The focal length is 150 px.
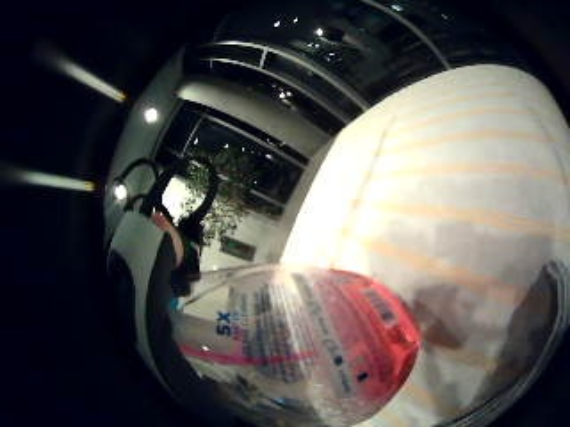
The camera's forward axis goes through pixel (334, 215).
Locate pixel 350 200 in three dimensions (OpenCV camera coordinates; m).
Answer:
(0.033, -0.031, 0.298)

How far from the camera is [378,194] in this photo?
9.55 inches

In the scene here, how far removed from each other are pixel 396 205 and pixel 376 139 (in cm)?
20.7

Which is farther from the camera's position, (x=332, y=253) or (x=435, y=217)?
(x=332, y=253)

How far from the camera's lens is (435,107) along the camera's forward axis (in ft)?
0.64

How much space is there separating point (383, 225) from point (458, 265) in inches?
4.72

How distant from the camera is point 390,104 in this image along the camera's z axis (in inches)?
13.58

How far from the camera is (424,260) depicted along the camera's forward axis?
137 mm

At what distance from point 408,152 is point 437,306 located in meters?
0.24

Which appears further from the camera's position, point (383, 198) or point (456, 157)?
point (383, 198)

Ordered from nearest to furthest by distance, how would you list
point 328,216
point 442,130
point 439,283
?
point 439,283 → point 442,130 → point 328,216

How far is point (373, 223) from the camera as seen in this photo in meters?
0.23

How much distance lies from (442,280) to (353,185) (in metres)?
0.25

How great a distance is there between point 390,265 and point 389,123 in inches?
13.13

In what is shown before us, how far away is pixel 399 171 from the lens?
22.2 centimetres

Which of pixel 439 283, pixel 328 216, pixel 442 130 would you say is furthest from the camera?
pixel 328 216

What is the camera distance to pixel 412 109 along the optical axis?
0.838 ft

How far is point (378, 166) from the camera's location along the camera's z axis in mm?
272

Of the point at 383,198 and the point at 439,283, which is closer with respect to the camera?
the point at 439,283

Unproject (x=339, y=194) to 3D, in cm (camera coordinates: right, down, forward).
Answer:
(1.2, -4.7, 33.5)

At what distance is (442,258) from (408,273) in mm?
43

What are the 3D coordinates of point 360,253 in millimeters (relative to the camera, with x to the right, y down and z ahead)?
(41, 59, 218)

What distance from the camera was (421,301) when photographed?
0.386 ft
